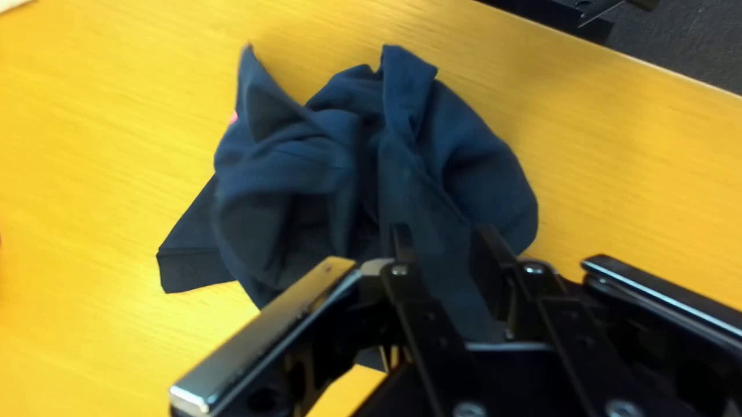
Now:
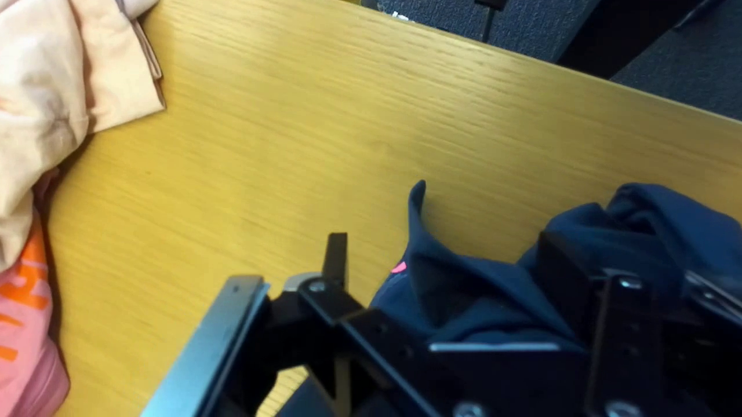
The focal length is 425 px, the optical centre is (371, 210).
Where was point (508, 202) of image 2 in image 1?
[321, 71]
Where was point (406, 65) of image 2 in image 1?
out of view
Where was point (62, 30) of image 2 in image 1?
out of view
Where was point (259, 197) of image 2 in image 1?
[130, 75]
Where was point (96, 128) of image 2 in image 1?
out of view
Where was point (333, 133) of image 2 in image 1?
[182, 18]
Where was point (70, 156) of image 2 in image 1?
out of view
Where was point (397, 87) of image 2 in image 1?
out of view
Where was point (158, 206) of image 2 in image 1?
[46, 87]
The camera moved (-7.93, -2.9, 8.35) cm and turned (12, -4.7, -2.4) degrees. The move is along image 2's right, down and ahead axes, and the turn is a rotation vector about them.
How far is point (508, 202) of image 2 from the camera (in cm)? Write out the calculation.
In image 1: (321, 71)
Lens distortion: small
Without the rotation = (321, 71) rotated by (-12, 4.7, 2.4) degrees = (361, 164)
Parallax in x = 361 - 508 = -147 px
Pixels from centre = 361 - 371 = -10 px
Depth = (focal length × move right - pixels from centre × move ahead) / parallax = (425 × (-7.93) - (-10) × 8.35) / (-147) = (-3370.25 - (-83.5)) / (-147) = -3286.75 / (-147) = 22.4 cm
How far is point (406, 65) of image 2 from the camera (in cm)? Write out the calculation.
In image 1: out of view, so can't triangulate
Estimated depth ≈ 23.6 cm
